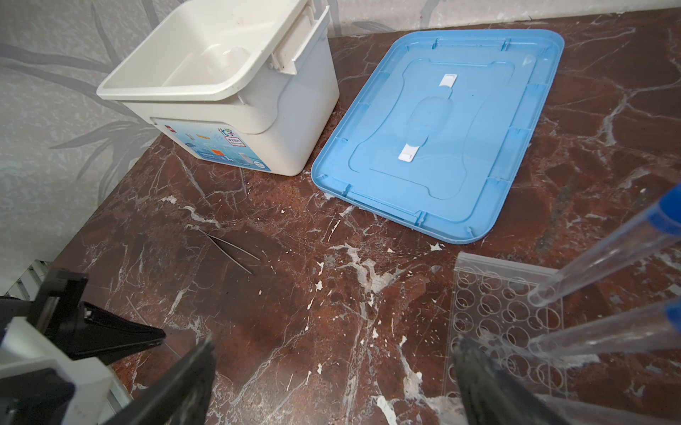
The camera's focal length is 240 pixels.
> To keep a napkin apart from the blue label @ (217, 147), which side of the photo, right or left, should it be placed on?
Right.
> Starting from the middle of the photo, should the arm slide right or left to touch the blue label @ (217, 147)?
Left.
